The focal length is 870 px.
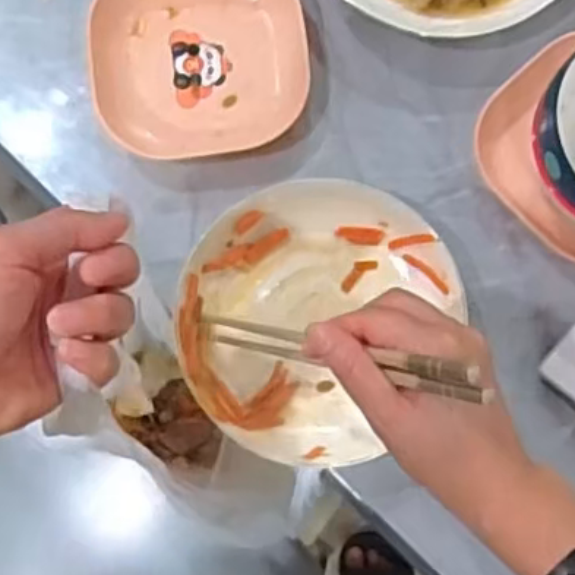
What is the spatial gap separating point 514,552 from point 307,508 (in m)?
0.206

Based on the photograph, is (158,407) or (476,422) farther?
(158,407)

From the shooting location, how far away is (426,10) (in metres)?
0.594

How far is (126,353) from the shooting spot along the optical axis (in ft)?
2.256

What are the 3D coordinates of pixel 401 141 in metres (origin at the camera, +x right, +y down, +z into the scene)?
(0.078, -0.099, 0.591)

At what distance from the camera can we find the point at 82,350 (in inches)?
13.06

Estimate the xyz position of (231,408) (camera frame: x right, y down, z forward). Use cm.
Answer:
(-3.4, 7.5, 53.2)

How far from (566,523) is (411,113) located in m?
0.314

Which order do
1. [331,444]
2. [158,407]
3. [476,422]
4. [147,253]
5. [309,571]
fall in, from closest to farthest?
[476,422]
[331,444]
[147,253]
[158,407]
[309,571]

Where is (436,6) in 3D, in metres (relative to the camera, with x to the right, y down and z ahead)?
(0.101, -0.189, 0.591)

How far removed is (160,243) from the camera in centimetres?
58.5

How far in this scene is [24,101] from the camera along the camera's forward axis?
0.599 meters

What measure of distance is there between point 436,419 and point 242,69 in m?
0.314

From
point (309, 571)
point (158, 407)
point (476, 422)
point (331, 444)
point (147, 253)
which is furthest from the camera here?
point (309, 571)

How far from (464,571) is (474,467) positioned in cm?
16.8

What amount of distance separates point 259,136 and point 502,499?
1.010 feet

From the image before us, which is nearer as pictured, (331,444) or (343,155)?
(331,444)

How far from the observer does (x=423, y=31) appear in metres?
0.599

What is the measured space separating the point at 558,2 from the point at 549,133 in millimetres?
146

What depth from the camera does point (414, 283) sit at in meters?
0.550

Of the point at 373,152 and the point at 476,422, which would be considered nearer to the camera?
the point at 476,422

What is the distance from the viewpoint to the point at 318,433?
1.759ft

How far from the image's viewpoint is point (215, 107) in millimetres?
594
